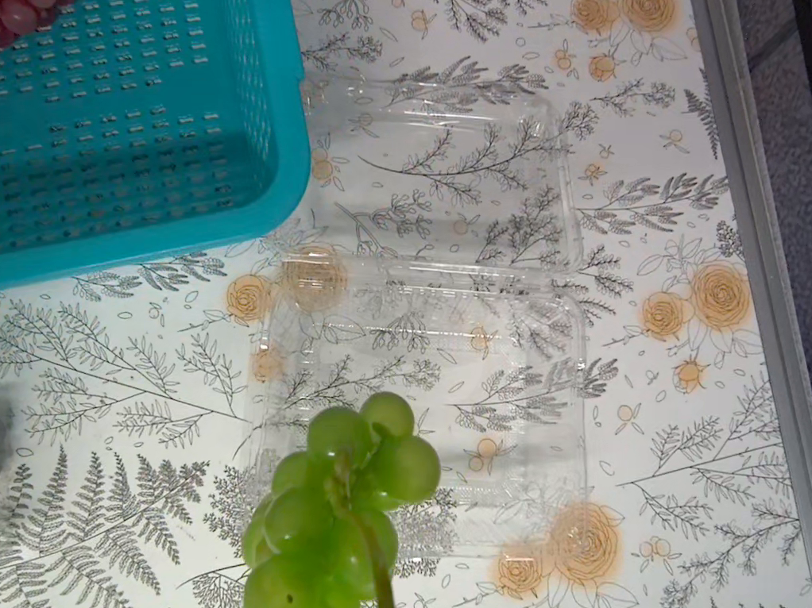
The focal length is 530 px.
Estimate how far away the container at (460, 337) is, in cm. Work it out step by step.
Real size ≈ 20.2 cm
Opposite edges: (254, 388), (583, 430)
Size in the image = √((583 − 254)² + (430 − 388)²) = 332 px
Distance = focal length × real size ÷ size in the image = 530 × 20.2 ÷ 332 = 32.2 cm
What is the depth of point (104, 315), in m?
0.32
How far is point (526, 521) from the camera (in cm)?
31.9
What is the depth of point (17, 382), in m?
0.31
